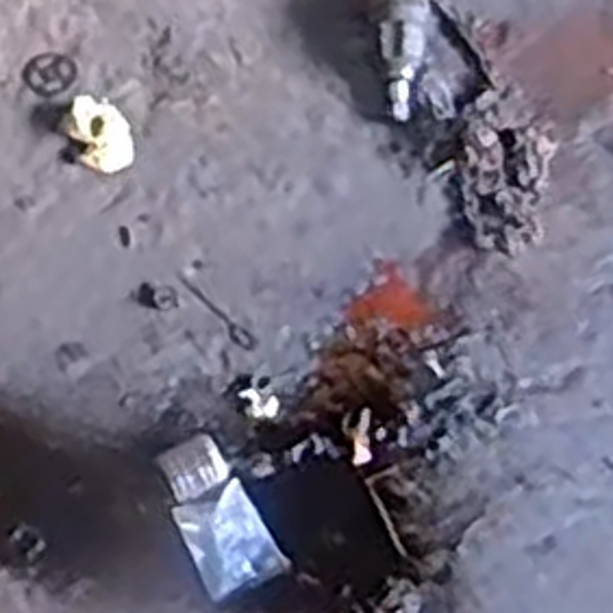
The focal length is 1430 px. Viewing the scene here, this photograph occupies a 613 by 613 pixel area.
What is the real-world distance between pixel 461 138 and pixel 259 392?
0.43 metres

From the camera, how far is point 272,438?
1737 mm

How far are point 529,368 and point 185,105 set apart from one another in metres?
0.56

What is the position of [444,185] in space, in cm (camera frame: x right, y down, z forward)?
(17.4, -15.2, 189.5)

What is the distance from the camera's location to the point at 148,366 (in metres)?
1.75

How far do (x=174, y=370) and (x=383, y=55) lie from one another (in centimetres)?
50.4

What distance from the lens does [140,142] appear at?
1890 millimetres

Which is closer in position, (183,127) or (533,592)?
(533,592)

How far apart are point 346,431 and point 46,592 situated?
412mm

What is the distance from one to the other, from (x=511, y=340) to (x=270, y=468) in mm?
346

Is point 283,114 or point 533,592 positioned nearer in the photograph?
point 533,592

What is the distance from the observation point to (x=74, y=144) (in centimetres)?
187.8

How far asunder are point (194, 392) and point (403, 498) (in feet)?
0.93

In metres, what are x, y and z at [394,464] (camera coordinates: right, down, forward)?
(0.106, 0.190, 1.738)

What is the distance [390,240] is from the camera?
1871mm

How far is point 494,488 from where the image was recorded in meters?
1.73

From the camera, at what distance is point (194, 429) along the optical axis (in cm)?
172.7

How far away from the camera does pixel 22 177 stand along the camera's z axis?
1875 millimetres

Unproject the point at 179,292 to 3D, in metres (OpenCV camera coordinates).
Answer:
(-0.159, -0.018, 1.804)

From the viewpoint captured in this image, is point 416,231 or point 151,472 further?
point 416,231

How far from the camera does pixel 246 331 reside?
1789 mm
